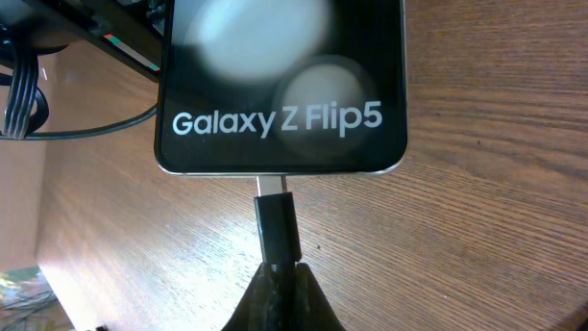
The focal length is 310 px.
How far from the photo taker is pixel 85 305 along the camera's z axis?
457 mm

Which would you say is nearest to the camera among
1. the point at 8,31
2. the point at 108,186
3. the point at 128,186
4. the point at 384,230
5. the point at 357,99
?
the point at 357,99

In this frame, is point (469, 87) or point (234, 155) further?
point (469, 87)

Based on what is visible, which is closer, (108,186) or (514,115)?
(514,115)

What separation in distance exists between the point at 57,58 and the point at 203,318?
0.57m

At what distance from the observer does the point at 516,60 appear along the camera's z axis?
14.4cm

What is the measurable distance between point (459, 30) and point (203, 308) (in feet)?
0.95

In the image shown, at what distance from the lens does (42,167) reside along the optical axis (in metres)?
0.61

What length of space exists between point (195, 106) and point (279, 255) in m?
0.05

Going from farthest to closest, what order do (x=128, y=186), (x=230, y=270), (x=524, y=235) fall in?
(x=128, y=186)
(x=230, y=270)
(x=524, y=235)

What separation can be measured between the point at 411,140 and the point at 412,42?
0.05m

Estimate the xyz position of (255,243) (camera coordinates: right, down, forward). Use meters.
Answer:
(-0.030, 0.061, 0.244)

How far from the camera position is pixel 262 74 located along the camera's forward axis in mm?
87

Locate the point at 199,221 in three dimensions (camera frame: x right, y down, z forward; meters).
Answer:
(-0.088, 0.052, 0.289)

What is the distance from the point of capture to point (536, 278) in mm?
138

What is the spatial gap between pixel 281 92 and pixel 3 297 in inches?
106.82

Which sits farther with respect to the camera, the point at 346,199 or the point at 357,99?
the point at 346,199

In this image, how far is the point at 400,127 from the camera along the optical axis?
77 mm

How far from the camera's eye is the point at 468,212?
155mm

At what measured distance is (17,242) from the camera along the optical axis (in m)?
0.63

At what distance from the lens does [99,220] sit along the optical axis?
0.43 m

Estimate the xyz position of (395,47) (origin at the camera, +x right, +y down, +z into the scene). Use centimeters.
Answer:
(2.6, -3.0, 8.0)
